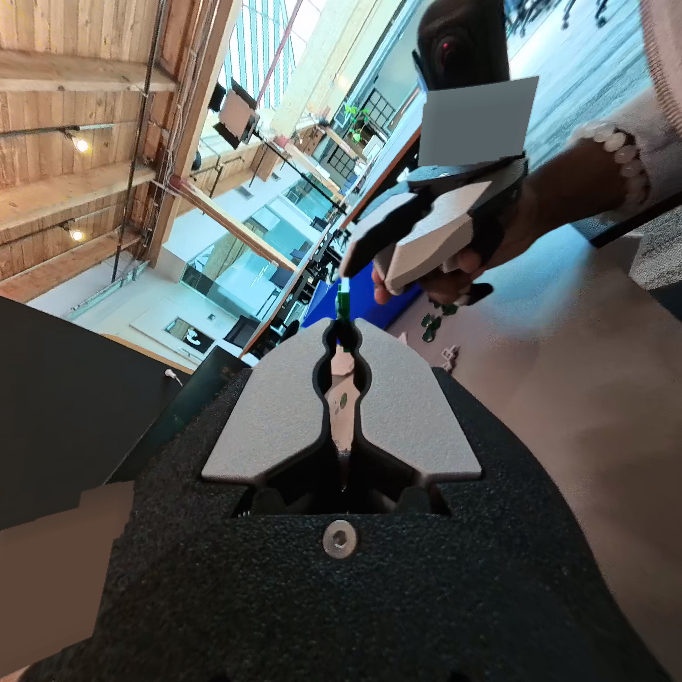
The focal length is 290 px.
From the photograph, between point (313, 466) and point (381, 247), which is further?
point (381, 247)

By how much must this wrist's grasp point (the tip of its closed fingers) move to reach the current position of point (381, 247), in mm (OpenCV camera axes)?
(25, -49, 33)

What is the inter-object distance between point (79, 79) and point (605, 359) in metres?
4.056

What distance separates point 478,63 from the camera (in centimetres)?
16.5

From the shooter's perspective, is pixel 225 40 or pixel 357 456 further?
pixel 225 40

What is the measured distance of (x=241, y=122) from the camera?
1872mm

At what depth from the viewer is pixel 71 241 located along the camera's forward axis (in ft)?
13.142

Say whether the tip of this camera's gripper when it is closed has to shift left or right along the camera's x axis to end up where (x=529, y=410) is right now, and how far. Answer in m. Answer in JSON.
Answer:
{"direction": "right", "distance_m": 0.118}

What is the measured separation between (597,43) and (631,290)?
336.7cm

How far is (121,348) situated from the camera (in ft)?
1.513

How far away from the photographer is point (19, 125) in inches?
100.59

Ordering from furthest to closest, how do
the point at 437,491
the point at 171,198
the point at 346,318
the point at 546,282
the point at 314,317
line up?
the point at 171,198, the point at 314,317, the point at 546,282, the point at 346,318, the point at 437,491

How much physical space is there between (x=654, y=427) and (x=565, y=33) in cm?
455.3

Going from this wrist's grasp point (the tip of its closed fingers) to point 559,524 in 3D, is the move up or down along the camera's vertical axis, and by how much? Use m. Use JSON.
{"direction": "down", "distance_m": 0.044}

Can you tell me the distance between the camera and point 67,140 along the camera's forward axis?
9.995 ft

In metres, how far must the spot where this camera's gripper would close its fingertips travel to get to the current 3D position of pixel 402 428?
0.078

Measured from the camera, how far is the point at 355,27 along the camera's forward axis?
4.615 metres

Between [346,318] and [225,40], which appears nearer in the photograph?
[346,318]

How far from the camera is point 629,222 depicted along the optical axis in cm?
22.6

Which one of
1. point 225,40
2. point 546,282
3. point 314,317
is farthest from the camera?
point 225,40

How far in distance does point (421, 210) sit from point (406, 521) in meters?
0.188

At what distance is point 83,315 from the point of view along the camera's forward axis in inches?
169.86

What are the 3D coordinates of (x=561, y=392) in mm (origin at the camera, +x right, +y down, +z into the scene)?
(131, 31, 170)

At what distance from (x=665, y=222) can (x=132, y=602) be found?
1.456 meters

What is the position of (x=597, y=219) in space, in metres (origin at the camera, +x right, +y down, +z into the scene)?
(0.229, -0.109, 0.255)

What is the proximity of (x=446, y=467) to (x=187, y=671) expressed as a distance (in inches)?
2.12

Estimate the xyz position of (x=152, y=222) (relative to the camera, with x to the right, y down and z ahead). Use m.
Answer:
(-3.204, -2.008, 4.866)
